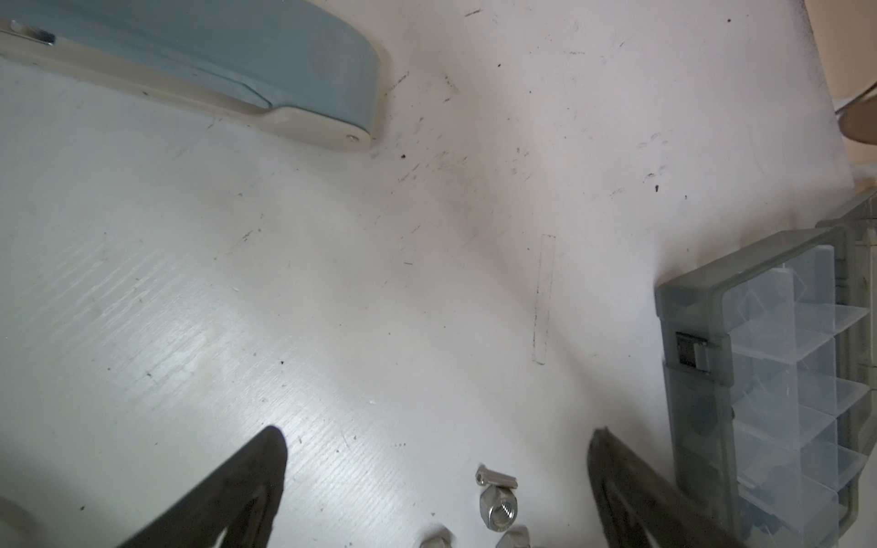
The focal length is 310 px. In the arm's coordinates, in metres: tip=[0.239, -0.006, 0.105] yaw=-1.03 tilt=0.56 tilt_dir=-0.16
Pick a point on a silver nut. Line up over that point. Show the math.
Silver nut: pixel (498, 497)
Spot straight below the gripper: (373, 355)
Offset right in the picture ~ 0.082 m
Offset up in the picture ~ -0.099 m
Picture right, in the arm's axes = (cos(yaw), sin(yaw)) = (cos(-1.03), sin(-1.03)) = (0.515, -0.857)
Picture up, in the arm's axes = (-sin(yaw), cos(yaw)) = (0.857, 0.515)
Move = offset right * picture right + offset up * picture up = 0.082 * (0.515, -0.857) + (-0.099) * (0.857, 0.515) = (-0.043, -0.121) m
Goal = tip + move = (0.239, -0.006) + (-0.043, -0.121) = (0.196, -0.127) m
Length of the move = sqrt((-0.043)**2 + (-0.121)**2) = 0.128 m
Lined up to begin with (within 0.02 m)? 0.128 >= 0.02, so no
